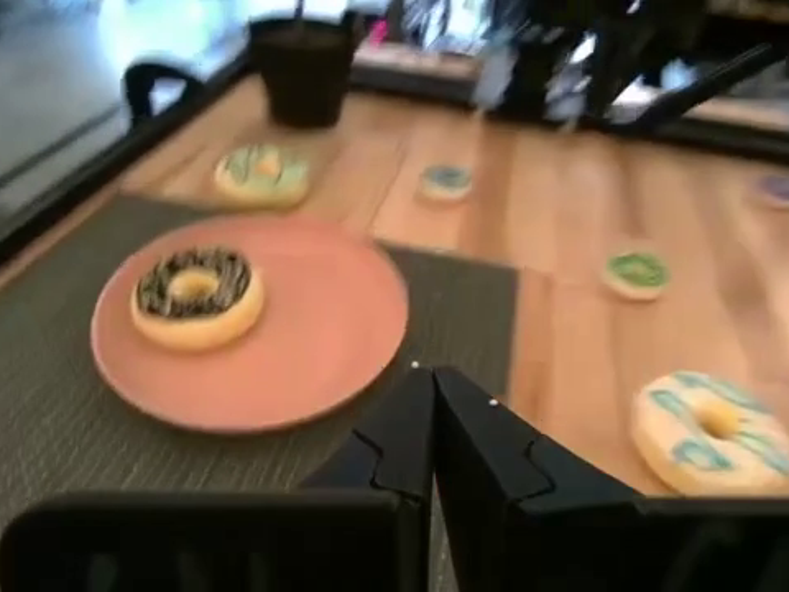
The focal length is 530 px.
Operator: right or left: where does the small donut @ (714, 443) have to go to get to the pink plate @ (260, 385)? Return JSON.
Robot: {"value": "left"}
Operator: In the camera frame, which vertical direction should the end effector take to avoid the small donut: down or up? Return JSON.
Robot: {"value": "up"}
Operator: Is it true that advancing the gripper 13 in would make its fingertips overshoot the pink plate @ (260, 385)? Return JSON.
Robot: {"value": true}
